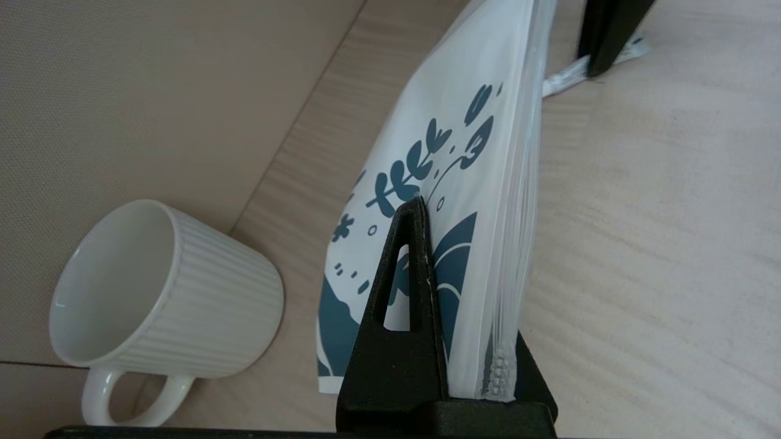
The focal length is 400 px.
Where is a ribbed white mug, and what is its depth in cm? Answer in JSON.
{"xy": [165, 293], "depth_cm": 19.7}
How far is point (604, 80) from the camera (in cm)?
25.5
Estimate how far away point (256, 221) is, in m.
0.324
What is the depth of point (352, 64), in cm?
35.4
